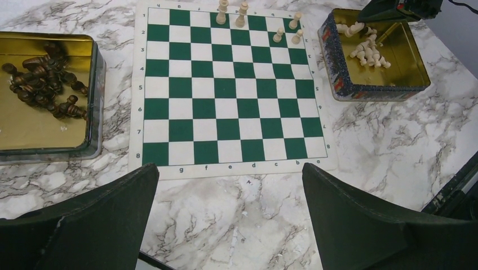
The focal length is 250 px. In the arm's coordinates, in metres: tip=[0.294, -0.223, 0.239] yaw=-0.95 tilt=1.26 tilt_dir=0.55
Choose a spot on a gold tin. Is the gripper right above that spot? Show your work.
Gold tin: at (40, 138)
Going straight down, the gripper lands at: (205, 207)
Offset right in the image ~ -0.233 m
Offset up in the image ~ 0.089 m
Image right, in the arm's axes = (cos(yaw), sin(yaw)) = (cos(-0.95), sin(-0.95)) = (0.582, -0.813)
Image up, in the arm's axes = (-sin(yaw), cos(yaw)) = (0.813, 0.582)
Move = offset right * image right + offset up * image up = -0.233 * (0.582, -0.813) + 0.089 * (0.813, 0.582) = (-0.063, 0.241) m
New position = tip + move = (0.294, -0.223) + (-0.063, 0.241) = (0.231, 0.018) m
Length of the move = sqrt((-0.063)**2 + 0.241**2) = 0.249 m
Lined up (within 0.02 m)? 0.249 >= 0.02, so no
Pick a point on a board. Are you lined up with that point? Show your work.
Board: at (229, 113)
Going straight down, the gripper lands at: (205, 207)
Offset right in the image ~ 0.032 m
Offset up in the image ~ 0.150 m
Image right, in the arm's axes = (cos(yaw), sin(yaw)) = (cos(-0.95), sin(-0.95)) = (0.582, -0.813)
Image up, in the arm's axes = (-sin(yaw), cos(yaw)) = (0.813, 0.582)
Move = offset right * image right + offset up * image up = 0.032 * (0.582, -0.813) + 0.150 * (0.813, 0.582) = (0.141, 0.061) m
New position = tip + move = (0.294, -0.223) + (0.141, 0.061) = (0.435, -0.162) m
Length of the move = sqrt(0.141**2 + 0.061**2) = 0.154 m
Lined up (within 0.02 m)? 0.154 >= 0.02, so no
